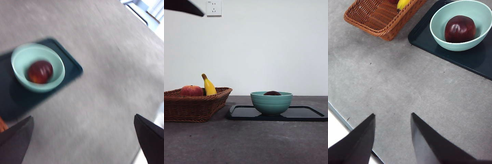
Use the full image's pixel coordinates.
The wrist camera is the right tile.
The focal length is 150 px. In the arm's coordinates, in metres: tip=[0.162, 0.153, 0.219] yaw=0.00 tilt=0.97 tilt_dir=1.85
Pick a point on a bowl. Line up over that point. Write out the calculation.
Bowl: at (440, 20)
Where the gripper would land: (432, 151)
Offset right in the image ≈ 0.062 m
Offset up in the image ≈ 0.274 m
Image right, in the arm's axes = (cos(yaw), sin(yaw)) = (cos(0.00), sin(0.00)) = (1.000, 0.000)
Image up, in the arm's axes = (-sin(yaw), cos(yaw)) = (0.000, 1.000)
Move = offset right * image right + offset up * image up = 0.062 * (1.000, 0.000) + 0.274 * (0.000, 1.000) = (0.062, 0.274) m
Goal = tip + move = (0.162, 0.153) + (0.062, 0.274) = (0.224, 0.427) m
Distance to move = sqrt(0.062^2 + 0.274^2) = 0.281 m
Lined up before the move (within 0.02 m)? 0.281 >= 0.02, so no
